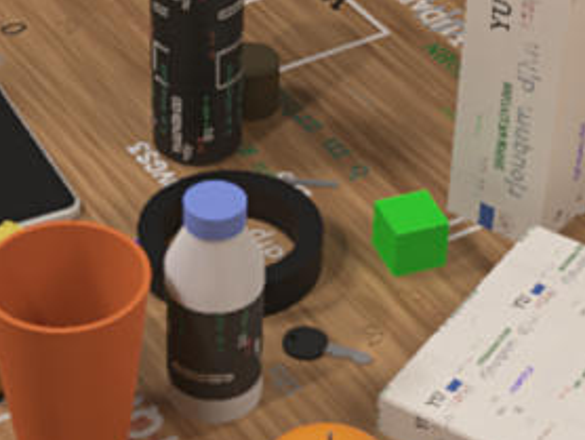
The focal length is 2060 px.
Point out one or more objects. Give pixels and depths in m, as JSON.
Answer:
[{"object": "bottle", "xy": [215, 308], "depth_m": 0.990}, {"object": "box", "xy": [577, 11], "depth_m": 1.058}, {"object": "can", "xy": [196, 45], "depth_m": 1.144}, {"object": "key", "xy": [318, 346], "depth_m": 1.079}]

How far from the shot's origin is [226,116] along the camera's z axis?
3.880 ft

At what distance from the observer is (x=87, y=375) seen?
959 mm

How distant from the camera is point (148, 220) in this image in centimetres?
112.4

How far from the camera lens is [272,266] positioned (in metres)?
1.096

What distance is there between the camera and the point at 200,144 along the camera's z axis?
118.7 centimetres

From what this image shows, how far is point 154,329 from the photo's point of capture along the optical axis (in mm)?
1091

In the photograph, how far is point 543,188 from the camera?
1.120 metres

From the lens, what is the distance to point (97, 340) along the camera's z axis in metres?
0.944
